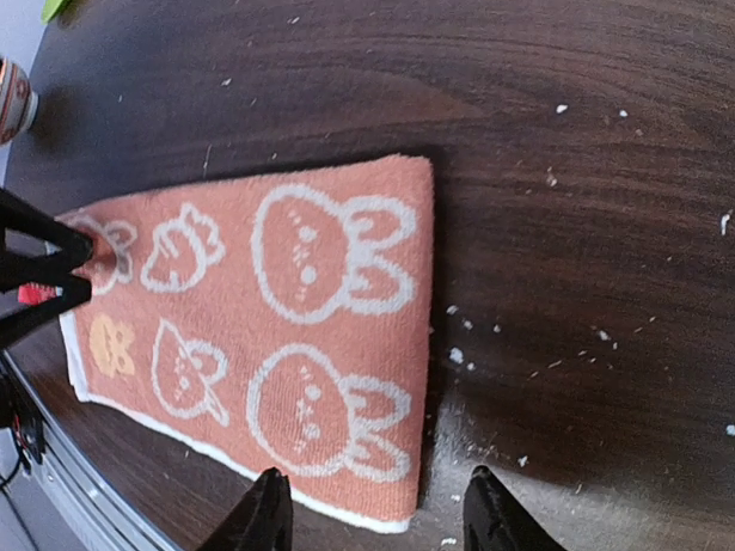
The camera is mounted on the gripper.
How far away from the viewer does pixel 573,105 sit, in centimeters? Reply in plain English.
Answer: The range from the camera to pixel 573,105 is 11.6 centimeters.
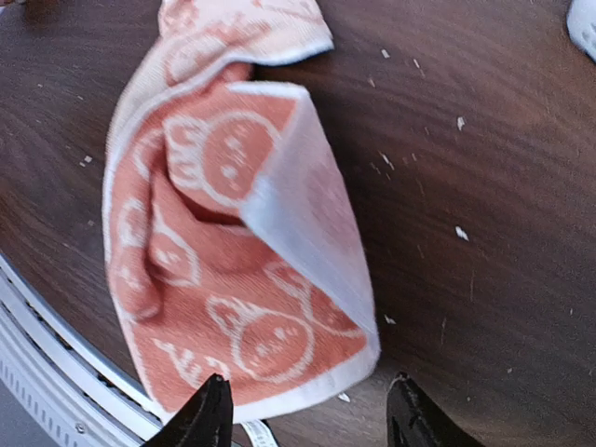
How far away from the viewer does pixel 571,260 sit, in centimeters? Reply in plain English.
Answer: The range from the camera to pixel 571,260 is 15.3 centimeters.
